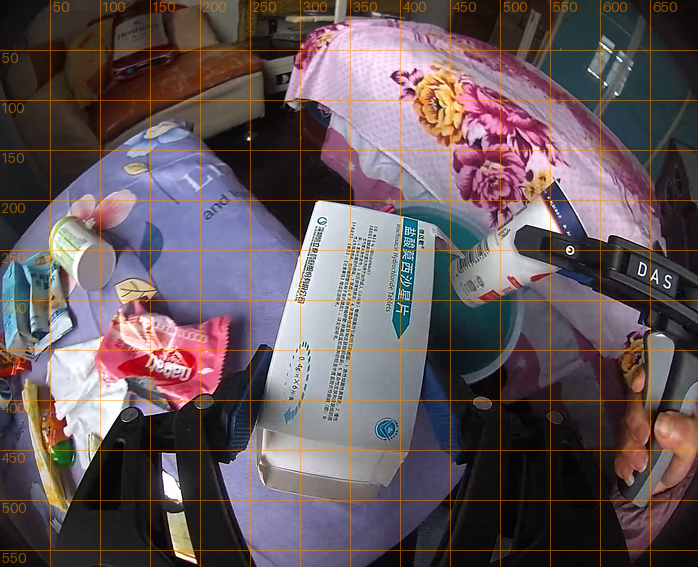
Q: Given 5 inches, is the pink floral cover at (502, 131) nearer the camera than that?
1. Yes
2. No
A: 2
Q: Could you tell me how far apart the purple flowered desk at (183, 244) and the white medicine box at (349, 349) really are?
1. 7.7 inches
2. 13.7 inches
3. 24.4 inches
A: 1
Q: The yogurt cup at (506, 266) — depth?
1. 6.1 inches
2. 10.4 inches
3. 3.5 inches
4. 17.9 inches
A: 1
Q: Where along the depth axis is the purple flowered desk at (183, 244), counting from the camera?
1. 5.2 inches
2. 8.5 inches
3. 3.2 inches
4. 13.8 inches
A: 2
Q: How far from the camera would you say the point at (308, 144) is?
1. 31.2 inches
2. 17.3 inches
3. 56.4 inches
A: 1
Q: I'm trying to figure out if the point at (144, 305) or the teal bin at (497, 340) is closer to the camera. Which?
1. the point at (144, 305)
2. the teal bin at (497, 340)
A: 1
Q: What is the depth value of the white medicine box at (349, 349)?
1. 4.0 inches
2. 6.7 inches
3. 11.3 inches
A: 1
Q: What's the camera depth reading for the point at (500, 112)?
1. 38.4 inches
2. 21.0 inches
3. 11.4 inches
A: 3
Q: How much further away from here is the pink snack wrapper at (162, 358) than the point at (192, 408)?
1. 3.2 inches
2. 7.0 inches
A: 1
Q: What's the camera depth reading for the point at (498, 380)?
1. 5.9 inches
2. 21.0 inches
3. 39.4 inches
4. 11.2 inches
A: 2
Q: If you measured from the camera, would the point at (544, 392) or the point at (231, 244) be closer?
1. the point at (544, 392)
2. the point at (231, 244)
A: 2
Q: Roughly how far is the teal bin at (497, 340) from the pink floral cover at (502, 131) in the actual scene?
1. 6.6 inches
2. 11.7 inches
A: 2
